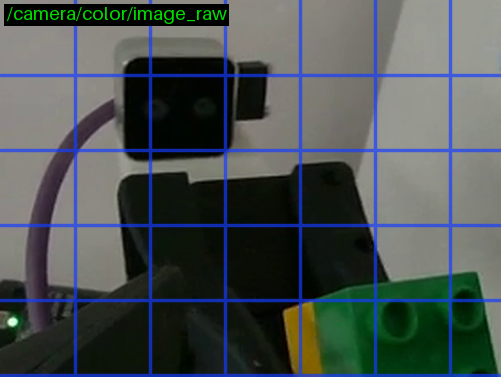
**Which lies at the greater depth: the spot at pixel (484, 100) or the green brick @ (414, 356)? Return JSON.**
{"value": "spot at pixel (484, 100)"}

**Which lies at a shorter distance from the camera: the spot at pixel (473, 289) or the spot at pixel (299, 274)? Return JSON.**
{"value": "spot at pixel (473, 289)"}

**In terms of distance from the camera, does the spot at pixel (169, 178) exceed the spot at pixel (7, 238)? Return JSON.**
{"value": false}

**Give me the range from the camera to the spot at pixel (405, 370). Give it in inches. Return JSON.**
{"value_in": 5.3}

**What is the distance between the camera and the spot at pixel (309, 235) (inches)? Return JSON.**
{"value_in": 9.4}

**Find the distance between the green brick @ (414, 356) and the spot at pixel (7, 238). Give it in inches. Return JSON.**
{"value_in": 26.0}

